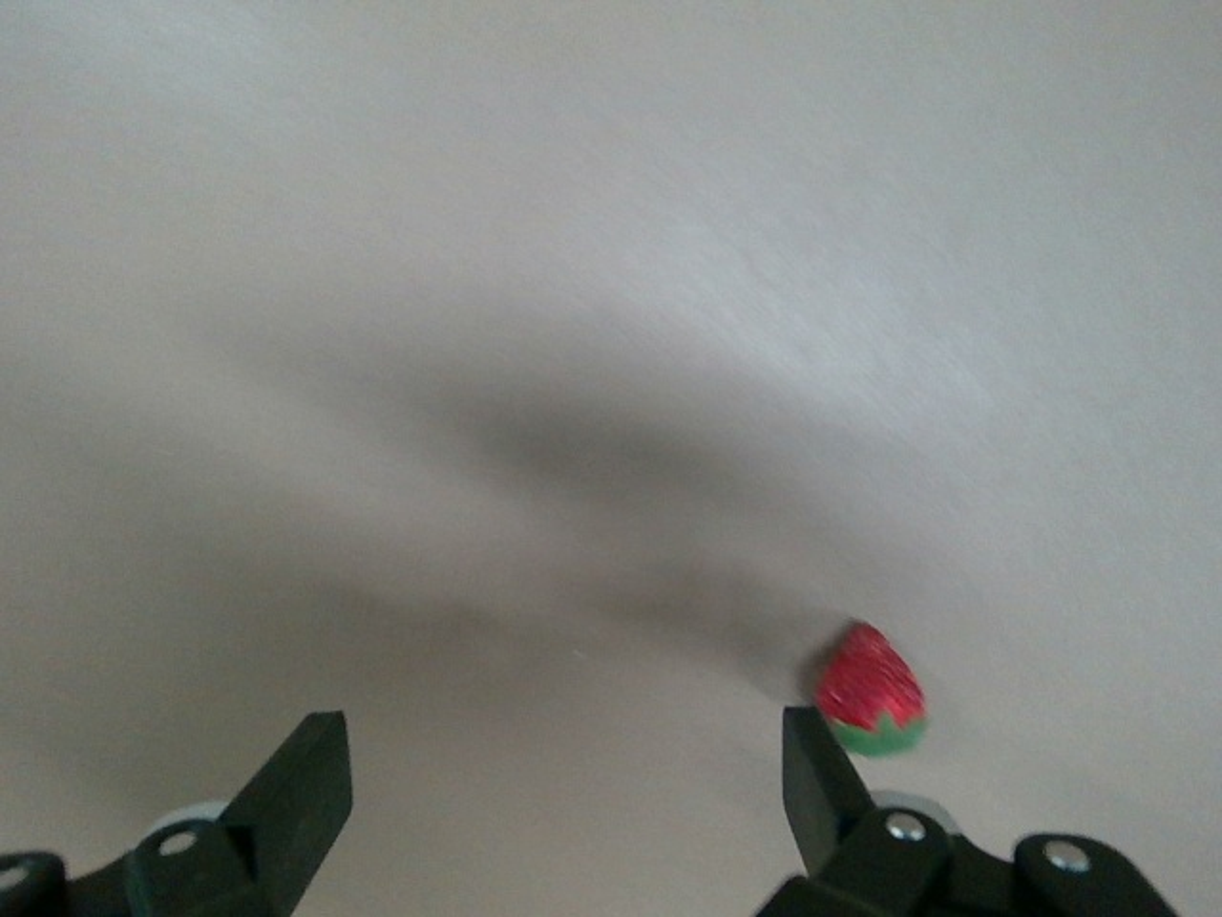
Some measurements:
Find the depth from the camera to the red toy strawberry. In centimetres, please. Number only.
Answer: 21.6
